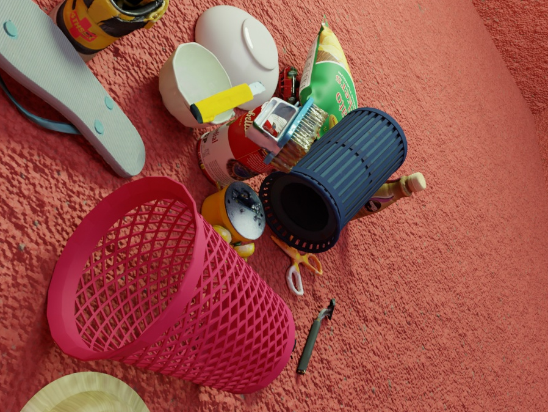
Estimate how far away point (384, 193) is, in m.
0.987
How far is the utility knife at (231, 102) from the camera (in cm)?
76.5
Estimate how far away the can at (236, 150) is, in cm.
78.2
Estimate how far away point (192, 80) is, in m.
0.736
